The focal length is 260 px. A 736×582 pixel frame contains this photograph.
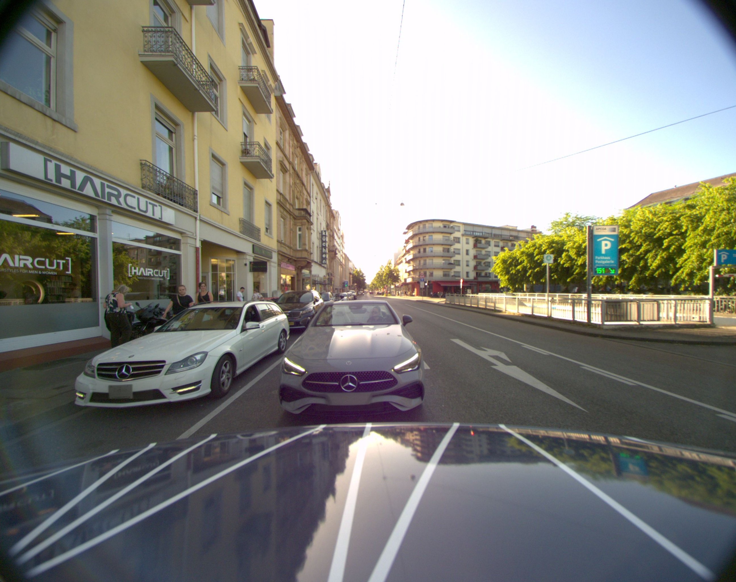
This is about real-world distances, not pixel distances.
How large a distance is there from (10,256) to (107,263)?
5554mm

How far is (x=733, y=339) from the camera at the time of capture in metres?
7.74

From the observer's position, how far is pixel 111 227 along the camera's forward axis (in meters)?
7.11

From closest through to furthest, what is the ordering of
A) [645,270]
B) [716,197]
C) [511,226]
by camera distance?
[716,197] → [645,270] → [511,226]

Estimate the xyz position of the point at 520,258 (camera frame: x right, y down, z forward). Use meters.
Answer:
(18.04, -4.24, 30.86)

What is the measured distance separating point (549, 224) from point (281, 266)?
46009mm

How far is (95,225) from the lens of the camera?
6568 mm

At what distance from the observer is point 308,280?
98.4ft

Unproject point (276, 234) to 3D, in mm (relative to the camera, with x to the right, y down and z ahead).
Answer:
(-6832, -4318, 18990)

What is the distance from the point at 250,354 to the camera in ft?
16.1

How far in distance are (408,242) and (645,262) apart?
5791cm

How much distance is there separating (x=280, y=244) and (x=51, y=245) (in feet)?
37.8

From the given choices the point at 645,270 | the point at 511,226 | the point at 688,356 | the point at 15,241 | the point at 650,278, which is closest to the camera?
the point at 688,356

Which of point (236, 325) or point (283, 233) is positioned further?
point (283, 233)

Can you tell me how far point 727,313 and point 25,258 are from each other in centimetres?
3222

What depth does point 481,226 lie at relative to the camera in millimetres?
66587

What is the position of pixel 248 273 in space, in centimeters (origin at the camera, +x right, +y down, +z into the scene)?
(-681, -113, 1461)

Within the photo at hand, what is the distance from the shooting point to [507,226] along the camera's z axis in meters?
76.6

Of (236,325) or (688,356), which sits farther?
(688,356)

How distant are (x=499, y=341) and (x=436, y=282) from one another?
178 ft

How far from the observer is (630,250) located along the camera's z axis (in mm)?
19720

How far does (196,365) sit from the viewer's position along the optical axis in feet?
11.7

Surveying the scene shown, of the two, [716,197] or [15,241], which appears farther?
[716,197]
